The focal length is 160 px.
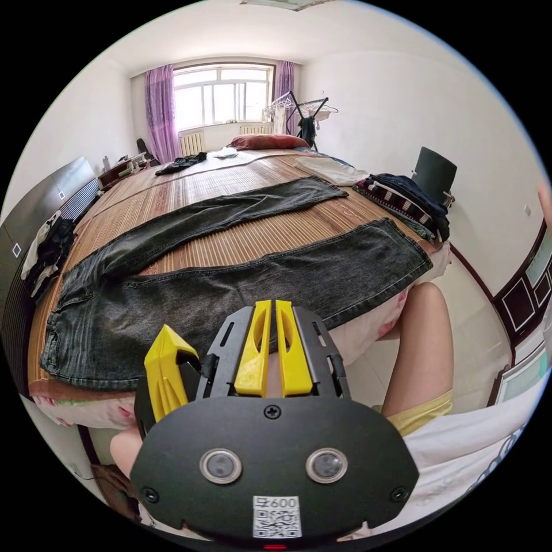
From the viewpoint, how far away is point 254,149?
43.67 inches

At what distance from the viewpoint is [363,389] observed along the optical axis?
2.105 ft

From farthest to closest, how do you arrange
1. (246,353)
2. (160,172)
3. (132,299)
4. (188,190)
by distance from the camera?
(160,172) > (188,190) > (132,299) > (246,353)

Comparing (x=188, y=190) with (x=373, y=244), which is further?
(x=188, y=190)

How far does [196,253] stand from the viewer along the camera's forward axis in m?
0.372

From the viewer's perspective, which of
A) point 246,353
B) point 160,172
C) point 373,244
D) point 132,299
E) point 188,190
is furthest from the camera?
point 160,172

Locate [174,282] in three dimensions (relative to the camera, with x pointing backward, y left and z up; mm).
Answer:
(-297, 211, 1)

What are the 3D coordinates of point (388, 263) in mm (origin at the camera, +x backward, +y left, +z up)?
(-354, -288, 51)

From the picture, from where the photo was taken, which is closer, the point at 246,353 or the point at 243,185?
the point at 246,353

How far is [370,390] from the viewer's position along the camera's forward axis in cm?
63.5

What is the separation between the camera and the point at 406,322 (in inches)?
13.99

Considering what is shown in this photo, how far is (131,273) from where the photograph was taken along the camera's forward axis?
1.035ft

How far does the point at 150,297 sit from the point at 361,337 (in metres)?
0.464

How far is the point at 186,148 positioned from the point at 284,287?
4253mm

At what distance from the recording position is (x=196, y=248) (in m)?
0.384

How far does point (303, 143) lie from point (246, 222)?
151.9 centimetres

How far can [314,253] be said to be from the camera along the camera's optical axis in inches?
14.93

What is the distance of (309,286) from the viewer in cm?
32.1

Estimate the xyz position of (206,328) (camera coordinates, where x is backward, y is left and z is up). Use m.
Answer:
(-0.257, 0.119, -0.077)

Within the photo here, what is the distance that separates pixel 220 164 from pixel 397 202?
1.075 metres

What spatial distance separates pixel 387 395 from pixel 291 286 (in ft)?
1.361

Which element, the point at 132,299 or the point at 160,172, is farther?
the point at 160,172
